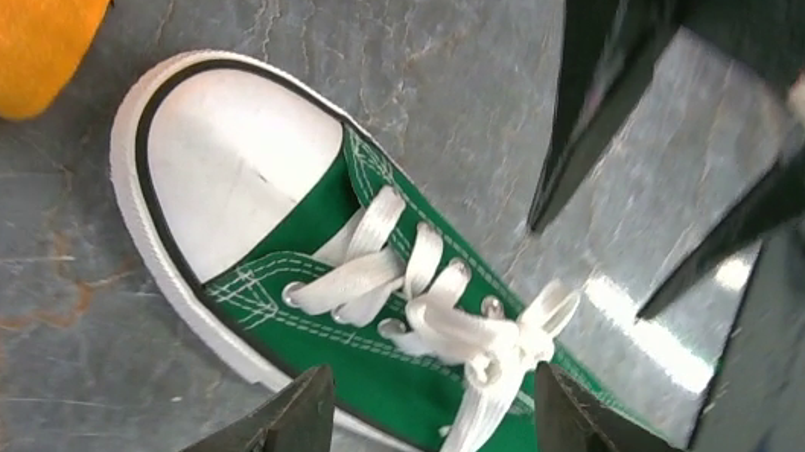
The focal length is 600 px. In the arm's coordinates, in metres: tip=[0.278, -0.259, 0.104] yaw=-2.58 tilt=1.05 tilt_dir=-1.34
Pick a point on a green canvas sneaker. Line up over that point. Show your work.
Green canvas sneaker: pixel (280, 230)
Where the gripper would land: (341, 372)
Error right in the image ≈ -0.025 m
Error up in the image ≈ 0.045 m
Image right, in the arm's axes = (cos(yaw), sin(yaw)) = (cos(-2.58), sin(-2.58)) = (-0.846, -0.533)
Image up, in the arm's axes = (-sin(yaw), cos(yaw)) = (0.533, -0.846)
Move = error right × image right + error up × image up = -0.025 × (-0.846, -0.533) + 0.045 × (0.533, -0.846) = (0.045, -0.025) m
Goal = tip + move = (0.278, -0.259) + (0.045, -0.025) = (0.323, -0.284) m
Distance to move = √(0.045² + (-0.025)²) = 0.051 m
Lined up already (within 0.02 m)? 0.051 ≥ 0.02, so no
